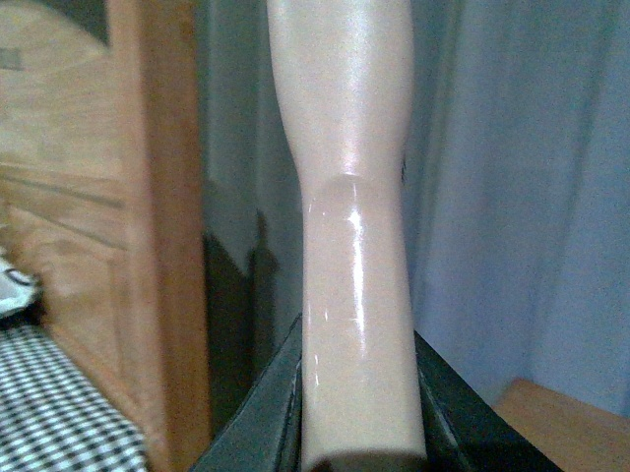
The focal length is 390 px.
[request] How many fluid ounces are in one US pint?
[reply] 16 fluid ounces
[request] Estimate, in the real 3D scene, the distance from the beige brush handle at (349,196) to the point at (557,116). Roughly is fine. Reply in plain English.
[reply] Approximately 65 centimeters.
[request] which is nearer, the beige brush handle at (349,196) or the point at (591,228)
Reply in plain English.
[reply] That's the beige brush handle at (349,196).
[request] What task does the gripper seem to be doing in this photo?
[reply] Holding a smooth, handle-like object
[request] Identify the one closer to the camera: the point at (404,140) or the point at (535,62). Reply in plain English.
[reply] The closer one is the point at (404,140).
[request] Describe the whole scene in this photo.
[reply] A smooth, pale beige object shaped like a handle stands upright in the center, with dark gripper parts on both sides of its lower end. Behind it hangs a blue-grey curtain-like backdrop. On the left are a wooden piece of furniture and a black-and-white checkered surface, and a brown surface shows at the lower right.
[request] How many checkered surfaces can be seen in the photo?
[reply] There is one checkered surface.
